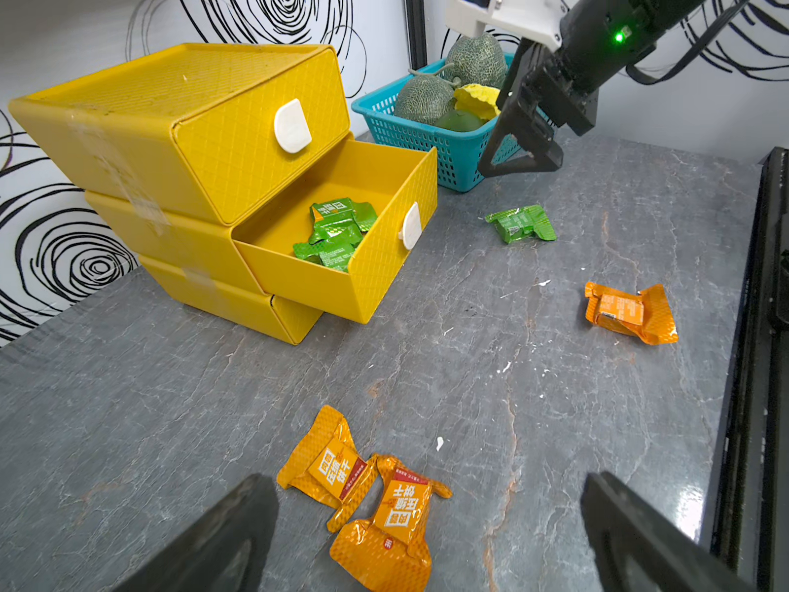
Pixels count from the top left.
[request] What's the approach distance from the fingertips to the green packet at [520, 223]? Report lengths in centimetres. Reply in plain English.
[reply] The green packet at [520, 223] is 39.1 centimetres ahead.
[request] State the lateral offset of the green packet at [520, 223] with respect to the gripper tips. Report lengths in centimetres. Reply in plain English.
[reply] 13.0 centimetres right or so.
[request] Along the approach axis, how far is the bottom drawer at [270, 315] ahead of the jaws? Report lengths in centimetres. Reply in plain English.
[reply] Roughly 22.9 centimetres ahead of the tips.
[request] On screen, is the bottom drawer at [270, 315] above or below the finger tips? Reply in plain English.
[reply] In the camera image, the bottom drawer at [270, 315] is above the finger tips.
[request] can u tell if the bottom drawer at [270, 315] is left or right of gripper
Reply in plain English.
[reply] Hmm, left.
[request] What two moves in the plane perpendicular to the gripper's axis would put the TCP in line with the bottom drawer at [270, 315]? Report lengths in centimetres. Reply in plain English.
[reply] Go 15.8 centimetres left and 7.7 centimetres down.
